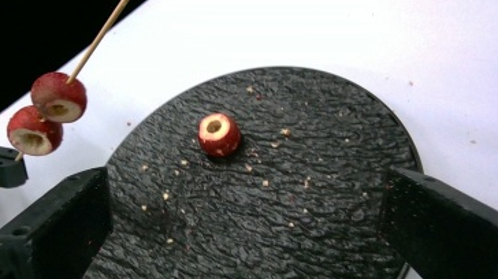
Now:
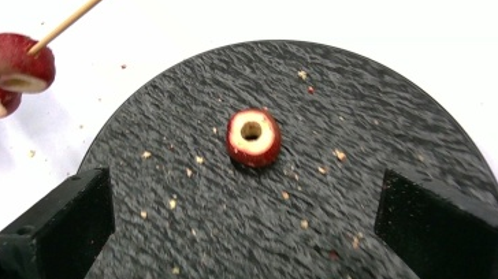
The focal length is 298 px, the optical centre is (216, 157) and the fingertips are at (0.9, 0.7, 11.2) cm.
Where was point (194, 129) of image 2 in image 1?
[179, 144]
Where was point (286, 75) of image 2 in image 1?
[240, 93]
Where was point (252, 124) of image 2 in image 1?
[214, 122]
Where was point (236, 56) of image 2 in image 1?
[203, 91]
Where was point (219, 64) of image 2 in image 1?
[192, 99]
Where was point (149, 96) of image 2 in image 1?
[145, 129]
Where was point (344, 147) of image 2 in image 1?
[287, 126]
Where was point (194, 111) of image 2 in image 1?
[178, 132]
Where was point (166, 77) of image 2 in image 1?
[155, 115]
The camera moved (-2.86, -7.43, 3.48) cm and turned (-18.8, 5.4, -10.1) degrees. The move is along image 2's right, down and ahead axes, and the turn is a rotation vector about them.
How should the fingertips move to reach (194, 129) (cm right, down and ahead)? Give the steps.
Same point in image 1: (179, 144)
Lens distortion: small
Without the rotation = (179, 144) rotated by (18.8, -5.4, 10.1) degrees = (158, 30)
Parallax in y = 30 - 129 = -99 px
Pixels from centre = 30 - 157 = -127 px
Depth = (focal length × move down - pixels from centre × move ahead) / parallax = (298 × (-7.43) - (-127) × 3.48) / (-99) = (-2214.14 - (-441.96)) / (-99) = -1772.18 / (-99) = 17.9 cm
Right of the camera = (x - centre x) × depth / focal length = (194 - 216) × 17.9 / 298 = -1.3 cm
Down from the camera = (y - centre y) × depth / focal length = (129 - 157) × 17.9 / 298 = -1.7 cm
Offset = (right, down, depth) - fingertips = (-1.3, -1.7, 17.9) - (0.9, 0.7, 11.2) = (-2.2, -2.4, 6.7) cm
Would the fingertips close on that exact spot? no
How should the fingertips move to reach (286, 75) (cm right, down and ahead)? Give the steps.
Same point in image 1: (240, 93)
Lens distortion: small
Without the rotation = (240, 93) rotated by (18.8, -5.4, 10.1) degrees = (235, -17)
Parallax in y = -17 - 75 = -92 px
Pixels from centre = -17 - 157 = -174 px
Depth = (focal length × move down - pixels from centre × move ahead) / parallax = (298 × (-7.43) - (-174) × 3.48) / (-92) = (-2214.14 - (-605.52)) / (-92) = -1608.62 / (-92) = 17.5 cm
Right of the camera = (x - centre x) × depth / focal length = (286 - 216) × 17.5 / 298 = 4.1 cm
Down from the camera = (y - centre y) × depth / focal length = (75 - 157) × 17.5 / 298 = -4.8 cm
Offset = (right, down, depth) - fingertips = (4.1, -4.8, 17.5) - (0.9, 0.7, 11.2) = (3.2, -5.5, 6.3) cm
Would the fingertips close on that exact spot? no
